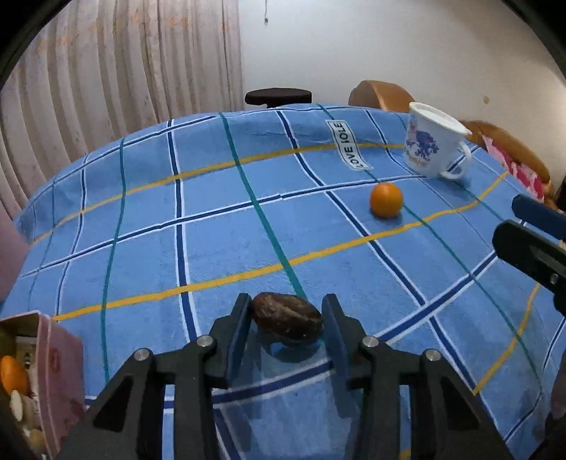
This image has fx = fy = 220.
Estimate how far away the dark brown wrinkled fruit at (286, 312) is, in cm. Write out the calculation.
Real span ≈ 2.5 cm
Edges: (282, 342), (289, 294)
Span in pixels = √((289 - 282)² + (342 - 294)²) = 49 px
Distance from the camera = focal length · real span / span in pixels = 220 · 2.5 / 49 = 11.2 cm
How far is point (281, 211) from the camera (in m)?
0.201
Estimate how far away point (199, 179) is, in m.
0.237
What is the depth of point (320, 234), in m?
0.180
